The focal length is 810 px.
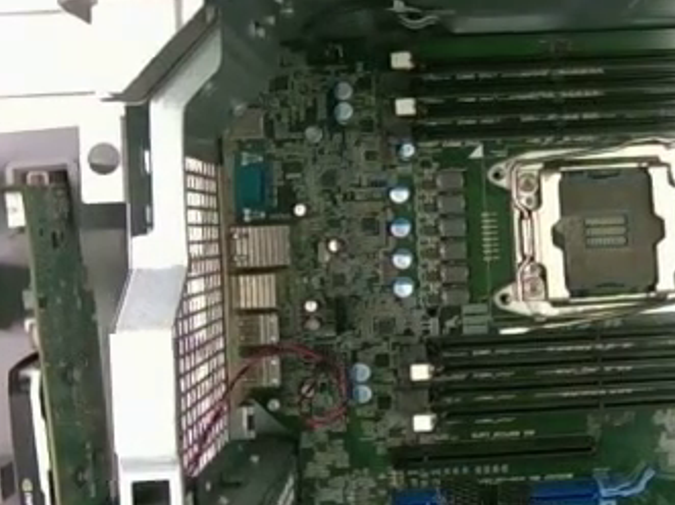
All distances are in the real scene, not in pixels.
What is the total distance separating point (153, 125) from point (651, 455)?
0.258 metres

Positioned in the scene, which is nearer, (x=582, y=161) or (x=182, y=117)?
(x=182, y=117)

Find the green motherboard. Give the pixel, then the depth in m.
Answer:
[347,326], 0.360 m

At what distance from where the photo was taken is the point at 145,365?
0.218m

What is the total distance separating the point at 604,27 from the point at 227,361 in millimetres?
217

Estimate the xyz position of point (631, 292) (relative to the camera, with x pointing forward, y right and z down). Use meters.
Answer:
(0.346, 0.131, 0.018)

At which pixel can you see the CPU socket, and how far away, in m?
(596, 235), 0.347 m

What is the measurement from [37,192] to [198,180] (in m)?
0.064

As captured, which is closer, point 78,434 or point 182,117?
point 182,117

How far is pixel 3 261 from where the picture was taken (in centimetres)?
39.3

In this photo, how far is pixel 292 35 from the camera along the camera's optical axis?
0.313 meters

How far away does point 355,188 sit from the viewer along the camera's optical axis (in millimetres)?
361

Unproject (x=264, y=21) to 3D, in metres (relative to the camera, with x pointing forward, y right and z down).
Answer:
(0.279, -0.025, -0.080)

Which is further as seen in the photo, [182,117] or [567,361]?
[567,361]

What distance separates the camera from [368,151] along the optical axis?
0.359 metres

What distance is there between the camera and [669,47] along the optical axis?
340 millimetres

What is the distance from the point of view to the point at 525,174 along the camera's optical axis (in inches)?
13.75

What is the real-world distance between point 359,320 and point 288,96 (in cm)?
10.5

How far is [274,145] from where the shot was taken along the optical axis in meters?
0.364
